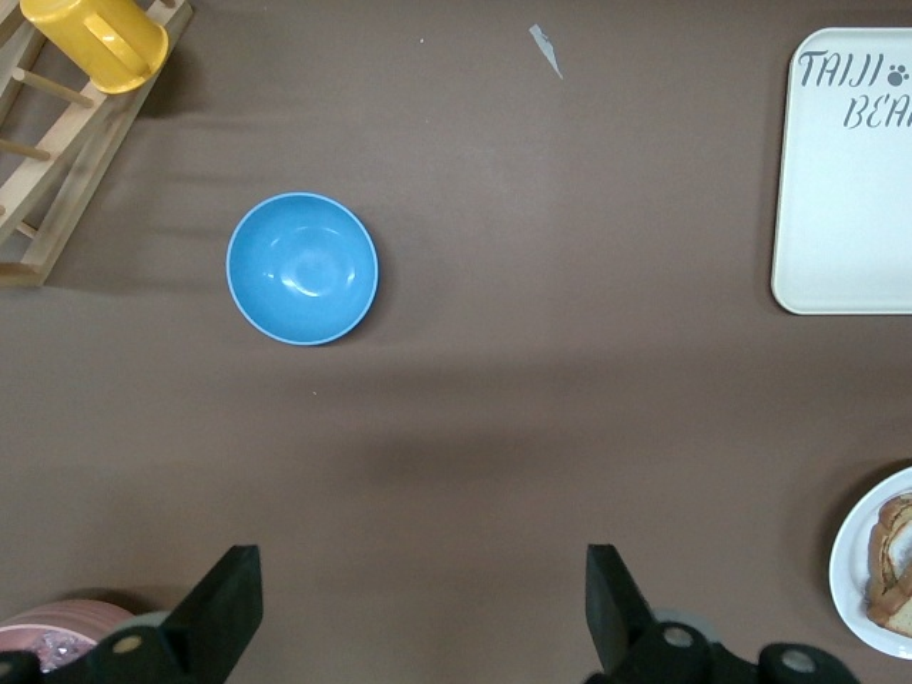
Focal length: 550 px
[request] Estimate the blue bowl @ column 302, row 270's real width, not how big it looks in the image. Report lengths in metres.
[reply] Roughly 0.134 metres.
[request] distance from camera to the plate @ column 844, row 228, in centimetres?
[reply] Maybe 54.3 centimetres.
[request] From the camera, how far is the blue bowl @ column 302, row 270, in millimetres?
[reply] Close to 532 millimetres.
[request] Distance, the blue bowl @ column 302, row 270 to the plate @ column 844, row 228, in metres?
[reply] The distance is about 0.535 metres.
